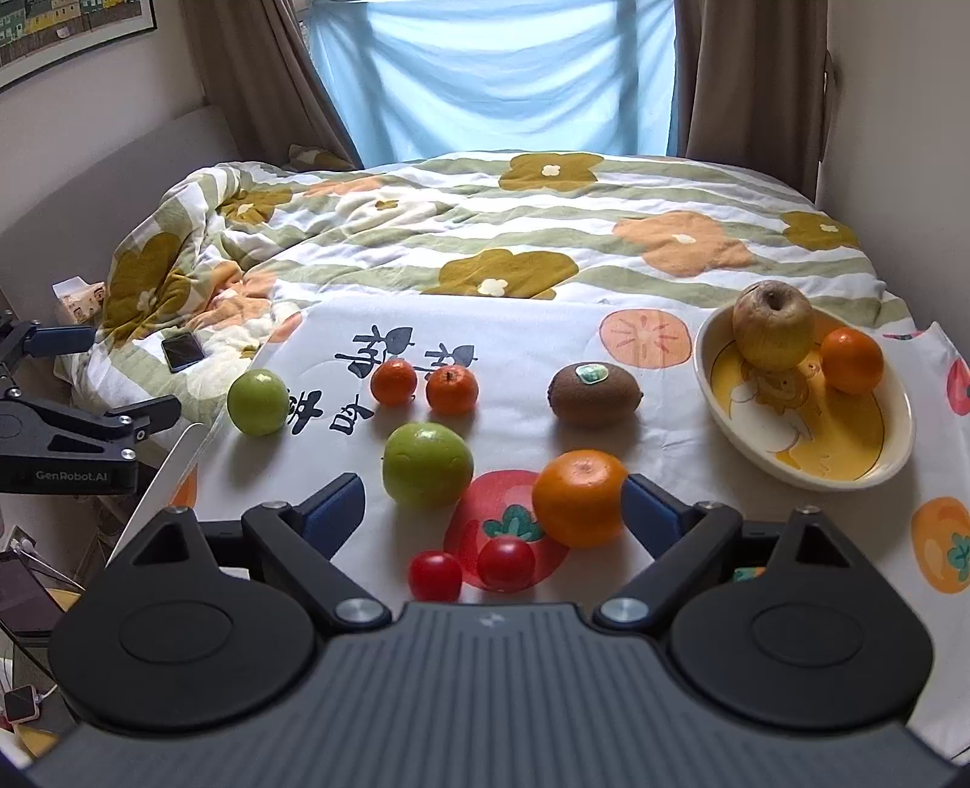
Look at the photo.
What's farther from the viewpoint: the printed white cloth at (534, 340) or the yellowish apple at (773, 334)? printed white cloth
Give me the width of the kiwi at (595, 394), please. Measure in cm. 4.5
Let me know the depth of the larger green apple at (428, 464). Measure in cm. 25.3
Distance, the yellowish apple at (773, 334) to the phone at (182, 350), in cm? 96.3
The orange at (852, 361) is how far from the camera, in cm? 26.6
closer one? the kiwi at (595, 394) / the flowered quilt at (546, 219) kiwi
